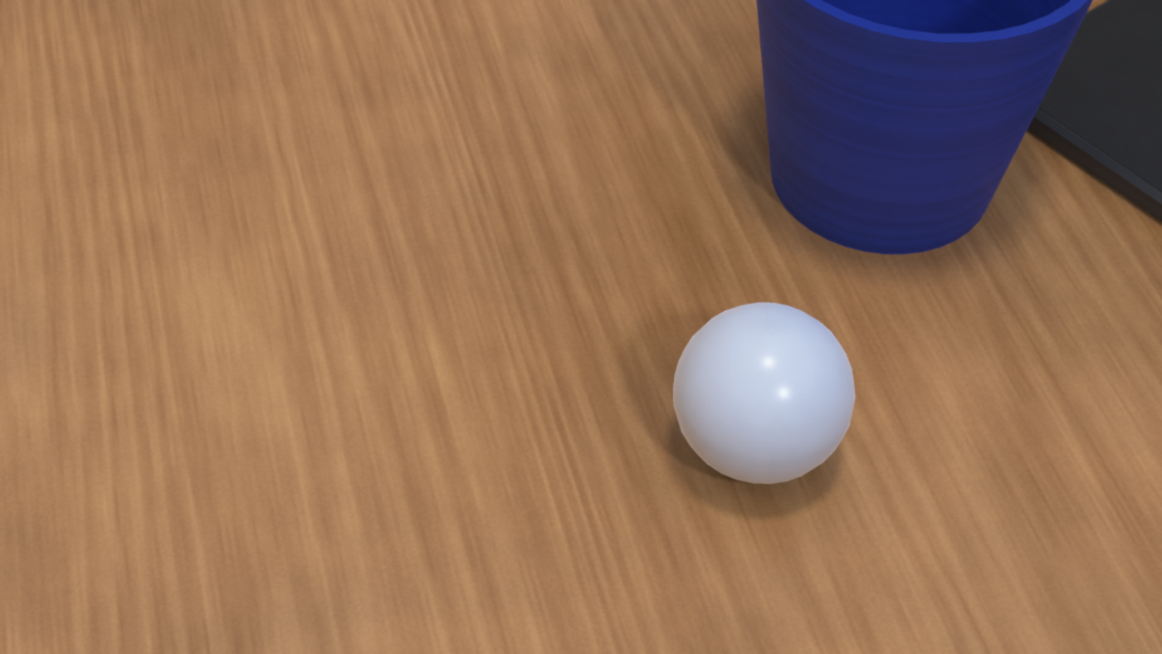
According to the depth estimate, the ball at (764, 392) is 36.2 centimeters from the camera.
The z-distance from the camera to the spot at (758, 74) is 48.7 centimeters.
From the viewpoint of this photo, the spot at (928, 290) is 43.2 centimeters away.
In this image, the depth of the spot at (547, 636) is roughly 36.2 centimeters.
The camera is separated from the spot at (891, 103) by 39.3 centimeters.
